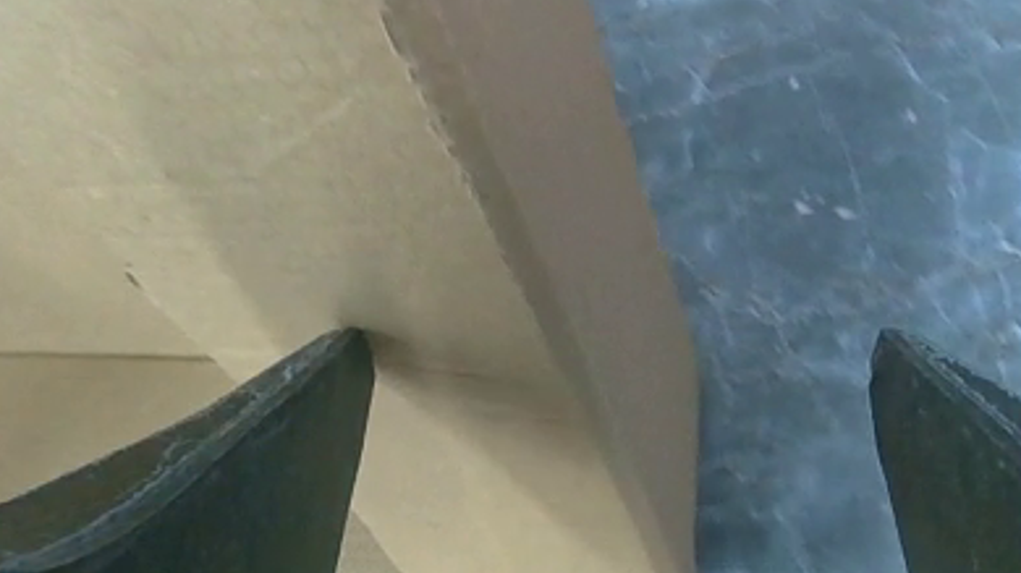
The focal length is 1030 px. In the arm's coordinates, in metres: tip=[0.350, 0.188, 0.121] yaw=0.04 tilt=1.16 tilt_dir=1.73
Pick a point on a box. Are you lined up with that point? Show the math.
Box: pixel (202, 58)
Spot straight below the gripper: (742, 412)
Gap right in the picture: about -0.025 m
Gap up in the picture: about 0.023 m
Picture right, in the arm's axes = (cos(yaw), sin(yaw)) = (cos(0.04), sin(0.04)) = (0.999, 0.040)
Picture up, in the arm's axes = (-sin(yaw), cos(yaw)) = (-0.040, 0.999)
Move = gap right * picture right + gap up * picture up = -0.025 * (0.999, 0.040) + 0.023 * (-0.040, 0.999) = (-0.026, 0.022) m
Target = tip + move = (0.350, 0.188) + (-0.026, 0.022) = (0.324, 0.210) m
Distance to move = sqrt((-0.026)^2 + 0.022^2) = 0.034 m
Lined up (within 0.02 m)? 0.034 >= 0.02, so no
